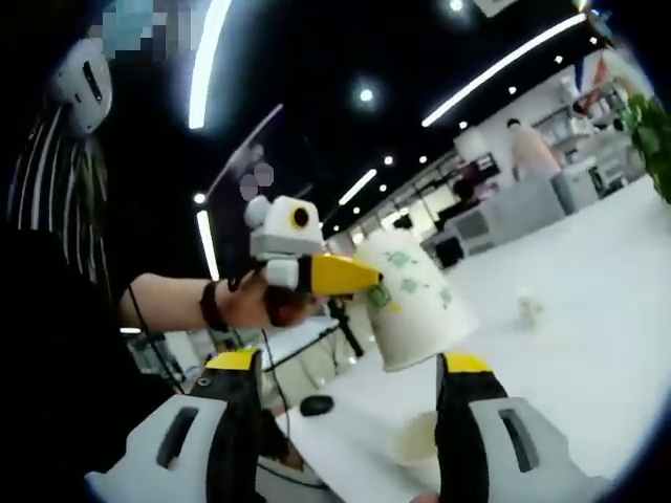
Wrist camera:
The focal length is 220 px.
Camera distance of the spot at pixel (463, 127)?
approximately 393.6 centimeters
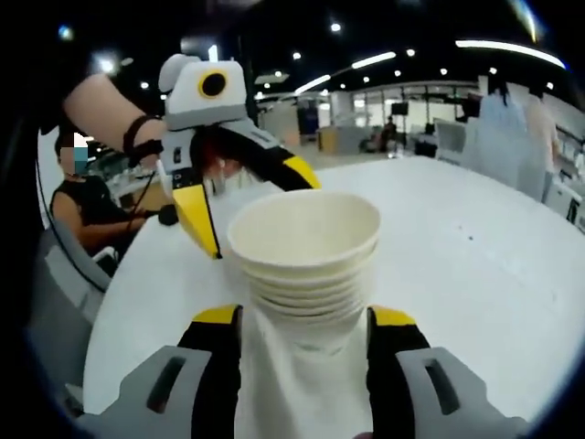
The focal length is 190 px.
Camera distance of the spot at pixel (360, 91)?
approximately 487.3 centimeters
